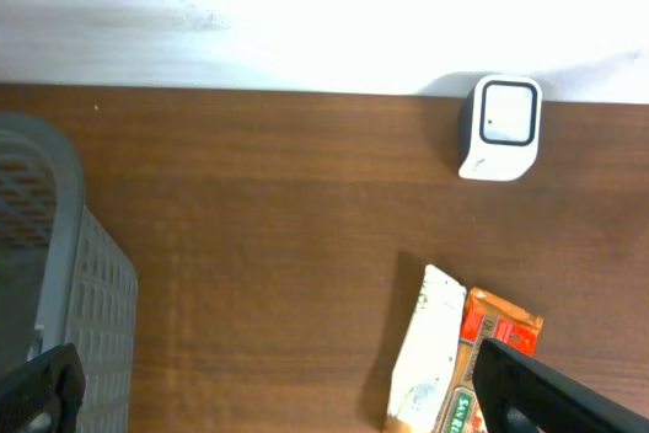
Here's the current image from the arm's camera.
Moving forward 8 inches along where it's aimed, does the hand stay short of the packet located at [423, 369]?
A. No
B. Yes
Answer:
B.
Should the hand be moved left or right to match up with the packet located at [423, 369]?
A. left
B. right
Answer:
B.
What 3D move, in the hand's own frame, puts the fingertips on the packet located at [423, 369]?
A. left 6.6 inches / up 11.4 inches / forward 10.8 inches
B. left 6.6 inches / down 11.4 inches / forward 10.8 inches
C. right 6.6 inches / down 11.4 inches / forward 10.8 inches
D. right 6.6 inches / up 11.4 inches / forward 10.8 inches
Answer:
C.
